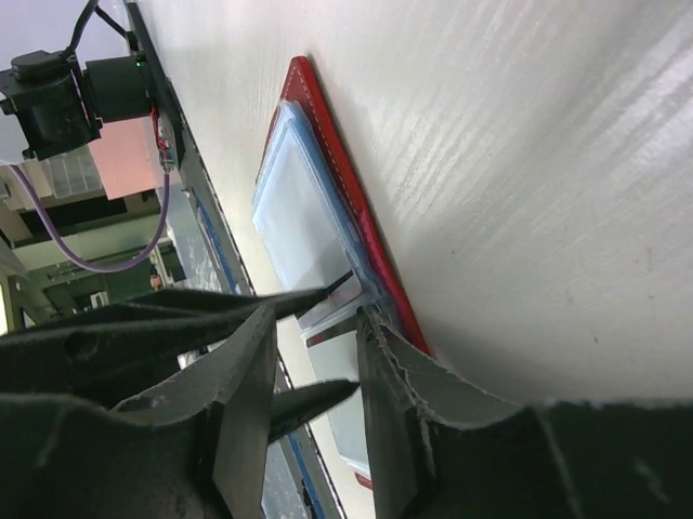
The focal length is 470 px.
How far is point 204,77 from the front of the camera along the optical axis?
0.980ft

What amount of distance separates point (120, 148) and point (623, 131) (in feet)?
3.336

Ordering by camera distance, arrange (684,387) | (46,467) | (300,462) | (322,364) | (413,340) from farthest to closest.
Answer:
(300,462), (322,364), (413,340), (684,387), (46,467)

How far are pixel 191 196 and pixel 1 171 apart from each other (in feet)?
2.151

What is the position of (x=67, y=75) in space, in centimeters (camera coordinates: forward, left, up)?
(42.6, 26.4, 17.5)

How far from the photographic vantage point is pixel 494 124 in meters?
0.090

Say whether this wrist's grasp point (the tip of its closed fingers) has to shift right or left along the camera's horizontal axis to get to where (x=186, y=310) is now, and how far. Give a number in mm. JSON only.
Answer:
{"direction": "left", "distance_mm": 55}

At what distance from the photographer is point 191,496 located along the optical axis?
59 millimetres

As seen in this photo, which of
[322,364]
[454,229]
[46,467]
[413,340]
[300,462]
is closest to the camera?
[46,467]

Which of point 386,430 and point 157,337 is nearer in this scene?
point 386,430

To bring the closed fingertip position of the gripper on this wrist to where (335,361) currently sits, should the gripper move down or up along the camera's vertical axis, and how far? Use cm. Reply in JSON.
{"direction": "down", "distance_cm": 2.3}

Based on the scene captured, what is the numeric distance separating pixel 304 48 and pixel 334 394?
119mm

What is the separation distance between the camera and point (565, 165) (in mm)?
79

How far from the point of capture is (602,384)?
8.5 centimetres

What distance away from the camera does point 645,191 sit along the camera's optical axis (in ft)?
0.225

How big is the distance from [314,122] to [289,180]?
29mm

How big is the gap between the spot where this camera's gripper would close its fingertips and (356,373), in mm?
33

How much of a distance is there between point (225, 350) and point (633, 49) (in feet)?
0.292

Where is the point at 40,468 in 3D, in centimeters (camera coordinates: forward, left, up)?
(3.1, 2.1, -1.4)

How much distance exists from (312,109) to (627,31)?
3.89 inches

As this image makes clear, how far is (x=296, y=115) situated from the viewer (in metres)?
0.151

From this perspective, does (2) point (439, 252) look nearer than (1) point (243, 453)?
No

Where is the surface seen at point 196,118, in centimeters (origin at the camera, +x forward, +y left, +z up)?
(36.1, 11.8, 11.1)

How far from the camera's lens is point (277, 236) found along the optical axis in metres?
0.208

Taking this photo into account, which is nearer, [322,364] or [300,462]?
[322,364]

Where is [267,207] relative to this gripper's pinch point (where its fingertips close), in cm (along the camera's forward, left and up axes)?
(6.1, 2.6, 4.1)

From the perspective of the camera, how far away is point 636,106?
0.066 metres
